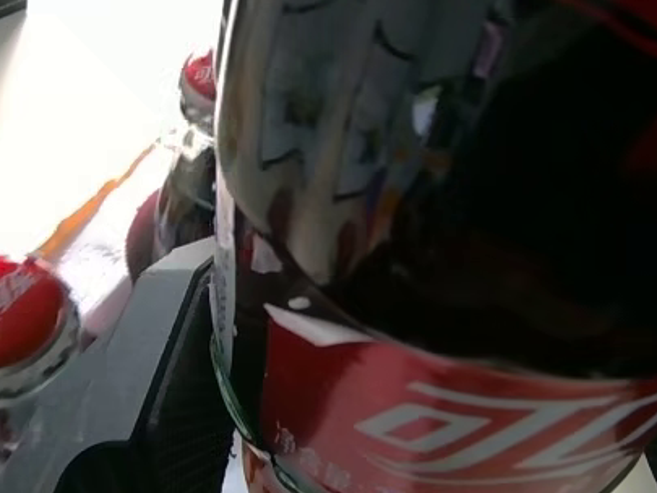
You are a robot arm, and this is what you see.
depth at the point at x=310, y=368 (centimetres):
6.0
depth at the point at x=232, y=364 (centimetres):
6.8
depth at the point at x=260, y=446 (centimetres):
7.3
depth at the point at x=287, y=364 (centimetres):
6.1
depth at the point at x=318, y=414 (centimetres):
6.2
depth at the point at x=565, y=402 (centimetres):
5.6
